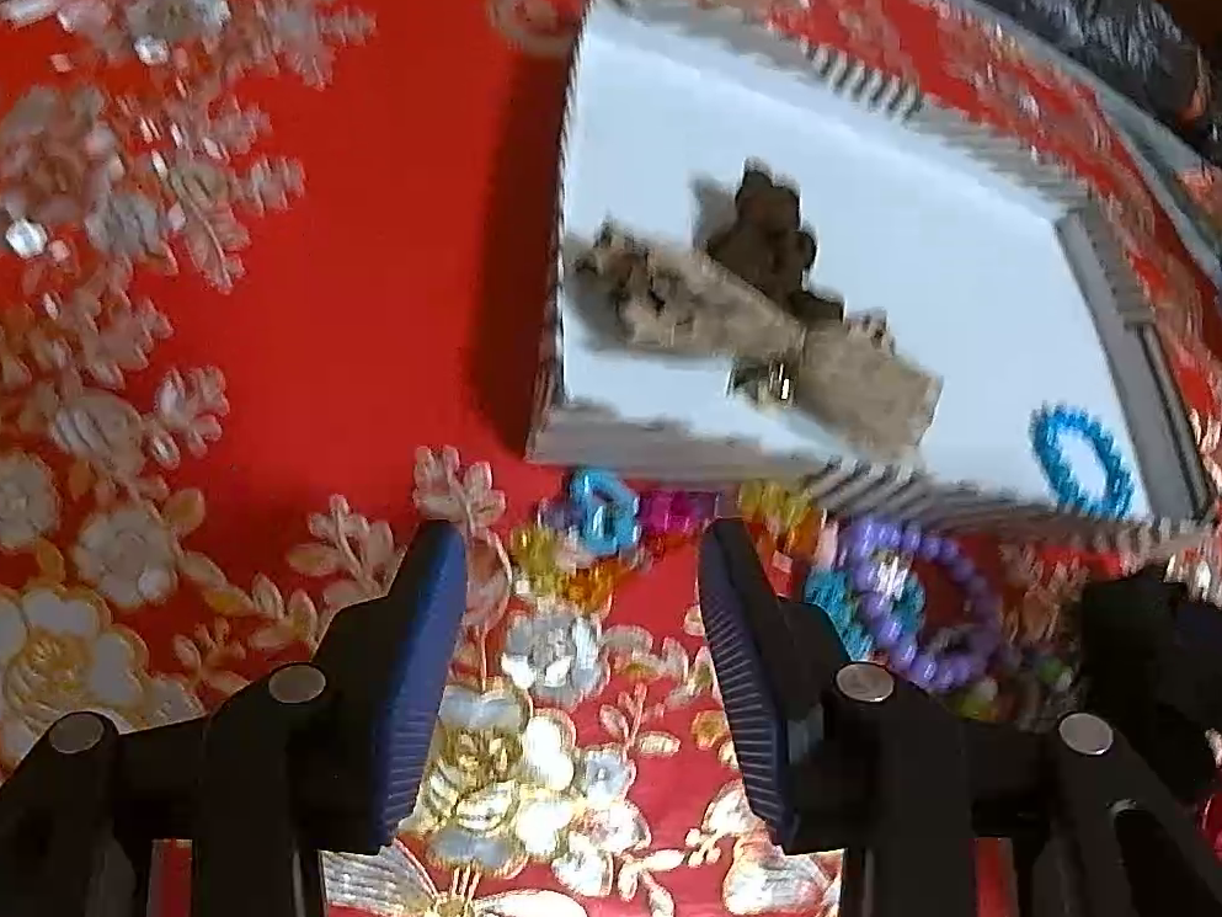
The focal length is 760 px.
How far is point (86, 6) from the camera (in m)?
0.257
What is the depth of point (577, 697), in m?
0.180
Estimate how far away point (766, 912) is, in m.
0.158
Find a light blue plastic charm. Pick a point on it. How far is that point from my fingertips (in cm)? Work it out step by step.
Where the fingertips would meet: at (584, 543), depth: about 13.1 cm
Light blue plastic charm: at (608, 510), depth: about 20.8 cm
Forward = object depth - fingertip depth = 20.8 - 13.1 = 7.7 cm
Right of the fingertips: about 0.6 cm
Down from the fingertips: about 1.1 cm
Straight-line distance = sqrt(forward^2 + right^2 + down^2) = sqrt(7.7^2 + 0.6^2 + 1.1^2) = 7.8 cm
